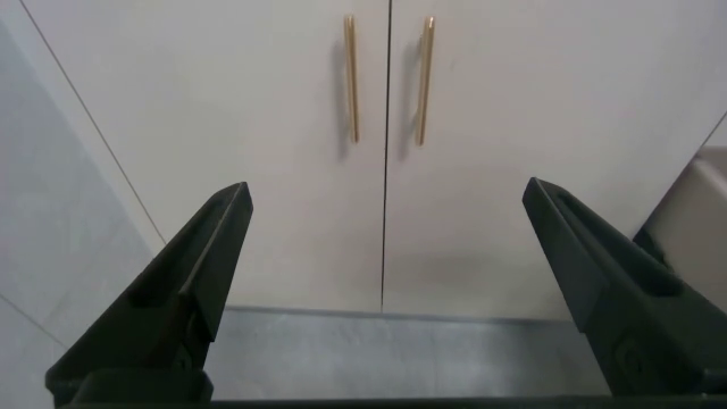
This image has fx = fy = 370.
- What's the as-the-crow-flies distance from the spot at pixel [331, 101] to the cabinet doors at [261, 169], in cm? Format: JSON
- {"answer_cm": 14.4}
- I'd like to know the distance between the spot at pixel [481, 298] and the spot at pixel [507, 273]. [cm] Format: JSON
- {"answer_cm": 8.0}
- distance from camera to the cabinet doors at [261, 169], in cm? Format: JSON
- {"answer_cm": 50.3}
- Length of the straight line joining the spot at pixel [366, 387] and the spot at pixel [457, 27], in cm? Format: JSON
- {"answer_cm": 66.3}
